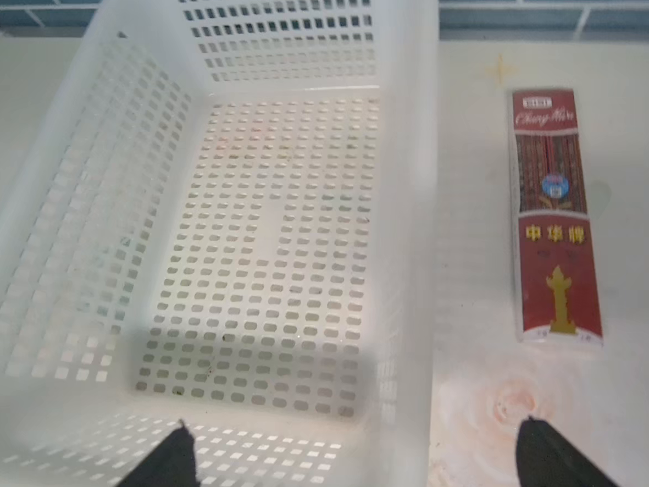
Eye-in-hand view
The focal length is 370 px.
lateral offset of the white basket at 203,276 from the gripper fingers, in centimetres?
left by 12.3
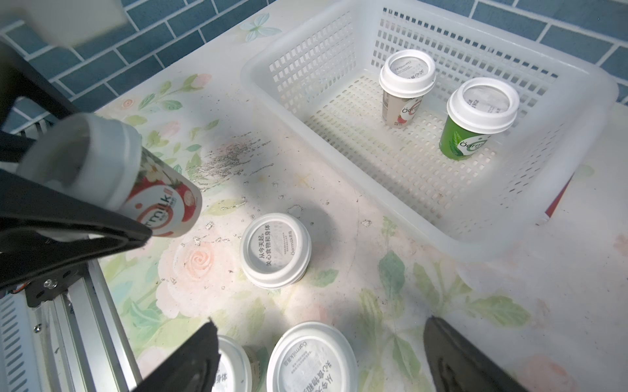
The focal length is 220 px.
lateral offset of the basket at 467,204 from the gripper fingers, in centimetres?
right by 19.3
